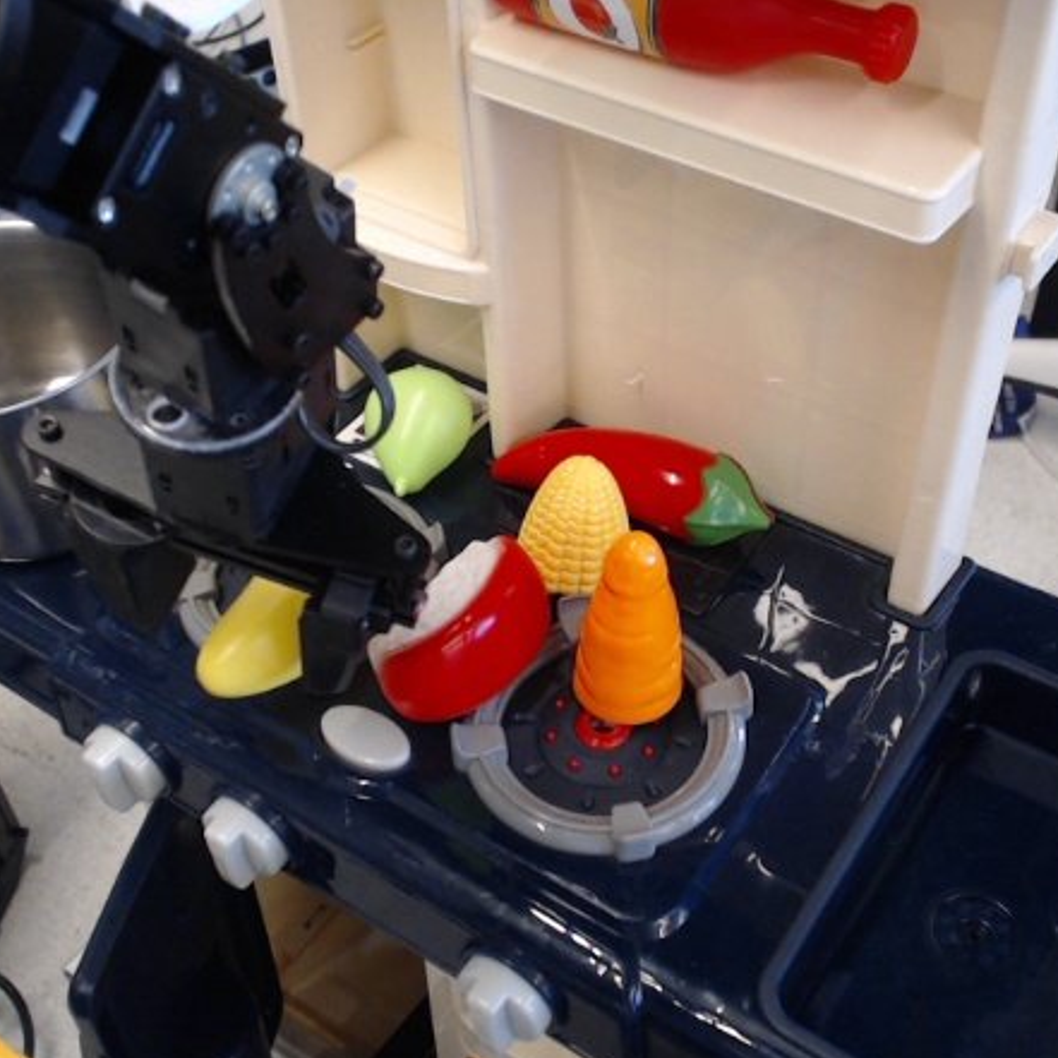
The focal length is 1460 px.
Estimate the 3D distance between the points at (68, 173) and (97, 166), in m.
0.005
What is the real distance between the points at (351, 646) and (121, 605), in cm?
7.0
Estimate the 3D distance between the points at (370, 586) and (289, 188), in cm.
12.2
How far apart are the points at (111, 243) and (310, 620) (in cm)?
14.5
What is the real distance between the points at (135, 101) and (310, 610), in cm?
16.0
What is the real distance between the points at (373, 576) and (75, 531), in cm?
7.5
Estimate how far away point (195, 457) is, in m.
0.305
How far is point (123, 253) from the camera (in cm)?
23.4
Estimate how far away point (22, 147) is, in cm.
21.0
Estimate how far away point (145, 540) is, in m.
0.378
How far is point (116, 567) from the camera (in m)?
0.368
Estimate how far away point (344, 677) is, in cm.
38.3
